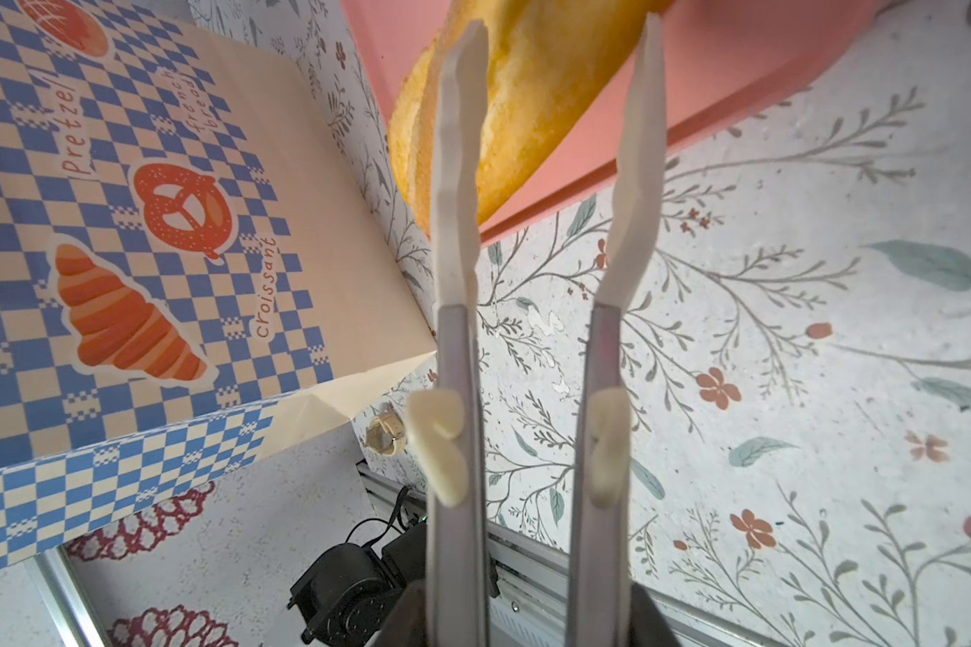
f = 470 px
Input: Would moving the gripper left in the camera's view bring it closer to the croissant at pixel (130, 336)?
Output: Yes
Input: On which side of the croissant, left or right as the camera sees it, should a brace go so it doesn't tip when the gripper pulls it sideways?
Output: Right
